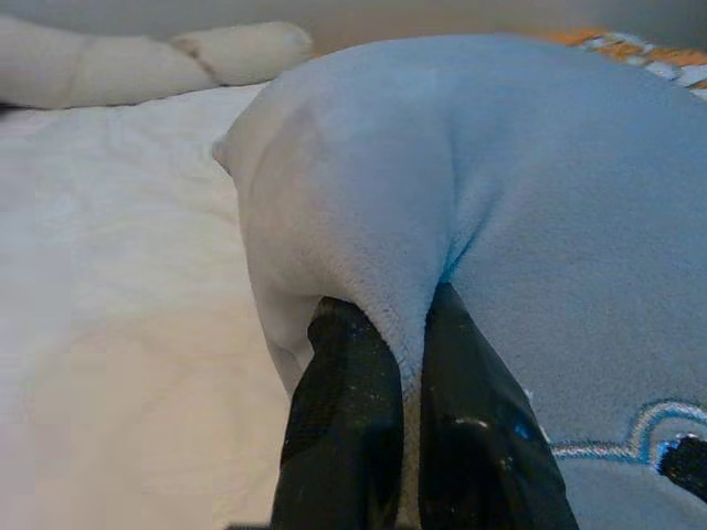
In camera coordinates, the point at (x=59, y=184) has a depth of 654 millimeters.
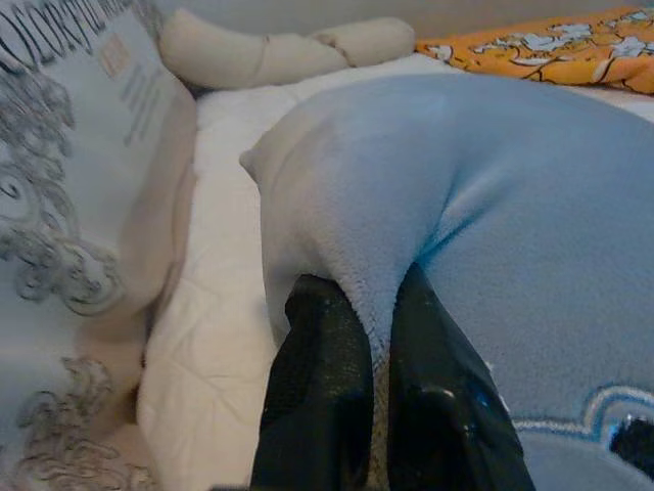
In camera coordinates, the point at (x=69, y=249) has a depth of 349 millimeters.
